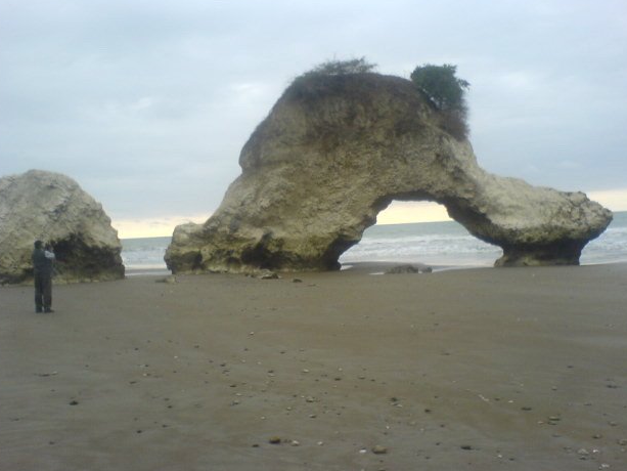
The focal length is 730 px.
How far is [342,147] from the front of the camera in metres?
21.0

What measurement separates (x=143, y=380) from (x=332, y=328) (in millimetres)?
3057

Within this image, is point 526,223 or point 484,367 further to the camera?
point 526,223

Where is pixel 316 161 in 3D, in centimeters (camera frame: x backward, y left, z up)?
(-2092, -9, 214)

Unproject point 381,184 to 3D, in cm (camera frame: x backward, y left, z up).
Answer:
(-2063, -192, 144)

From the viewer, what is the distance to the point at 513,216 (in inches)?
788

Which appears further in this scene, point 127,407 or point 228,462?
point 127,407

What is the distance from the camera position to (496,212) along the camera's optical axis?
66.3ft

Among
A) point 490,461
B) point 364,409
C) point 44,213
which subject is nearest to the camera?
point 490,461

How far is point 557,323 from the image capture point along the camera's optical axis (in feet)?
29.3

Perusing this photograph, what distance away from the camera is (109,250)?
20.2 m

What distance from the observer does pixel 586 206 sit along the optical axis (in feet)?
67.7

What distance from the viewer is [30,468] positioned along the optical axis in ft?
14.1

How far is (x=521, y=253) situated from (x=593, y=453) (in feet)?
53.6

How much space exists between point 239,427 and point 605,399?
2.78m

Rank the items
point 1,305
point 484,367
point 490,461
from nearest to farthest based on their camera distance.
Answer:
1. point 490,461
2. point 484,367
3. point 1,305

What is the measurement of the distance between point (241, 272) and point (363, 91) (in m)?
6.43

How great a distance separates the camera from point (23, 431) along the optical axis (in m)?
5.00

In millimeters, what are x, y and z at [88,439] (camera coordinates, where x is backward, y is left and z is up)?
(-4802, 1486, -1348)

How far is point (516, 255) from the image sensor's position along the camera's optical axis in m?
20.3

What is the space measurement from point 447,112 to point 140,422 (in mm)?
18357

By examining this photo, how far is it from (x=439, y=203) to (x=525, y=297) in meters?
10.2

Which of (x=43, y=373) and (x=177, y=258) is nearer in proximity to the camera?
(x=43, y=373)
